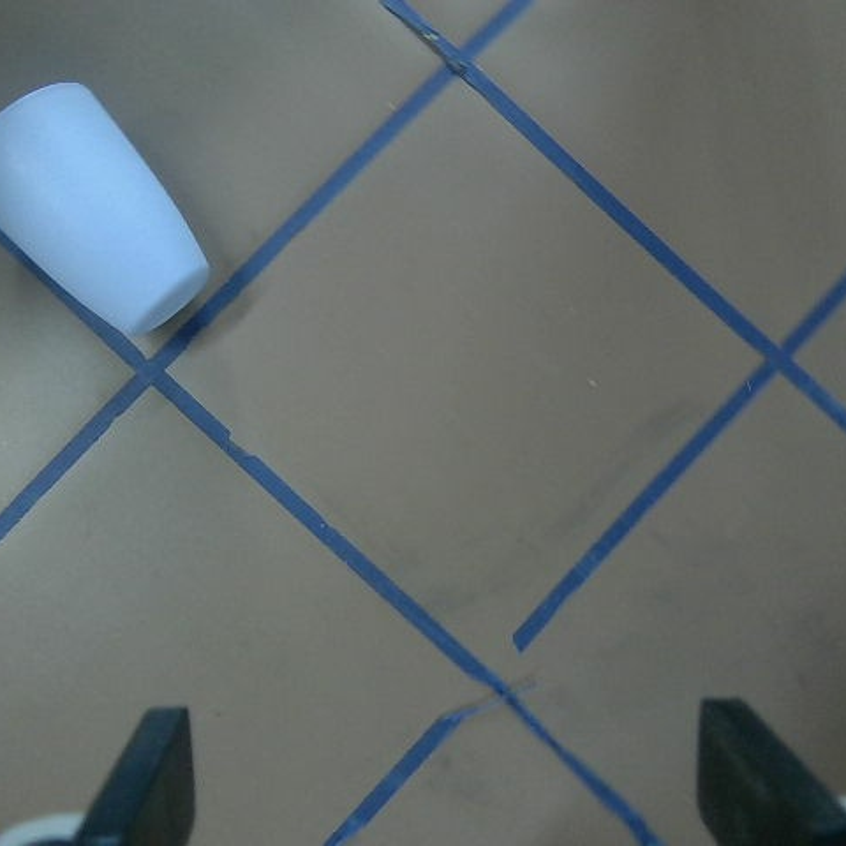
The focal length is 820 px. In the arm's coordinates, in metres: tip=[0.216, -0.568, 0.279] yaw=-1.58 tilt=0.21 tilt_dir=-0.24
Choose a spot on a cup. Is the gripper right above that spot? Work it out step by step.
Cup: pixel (48, 168)
Where the gripper would land: (383, 585)
Offset right in the image ≈ -0.149 m
Offset up in the image ≈ 0.195 m
Image right, in the arm's axes = (cos(yaw), sin(yaw)) = (cos(-1.58), sin(-1.58)) = (-0.009, -1.000)
Image up, in the arm's axes = (-sin(yaw), cos(yaw)) = (1.000, -0.009)
Move = offset right · image right + offset up · image up = -0.149 · (-0.009, -1.000) + 0.195 · (1.000, -0.009) = (0.196, 0.147) m
New position = tip + move = (0.216, -0.568) + (0.196, 0.147) = (0.412, -0.421) m
Length of the move = √(0.196² + 0.147²) = 0.245 m
Lined up (within 0.02 m)? 0.245 ≥ 0.02, so no
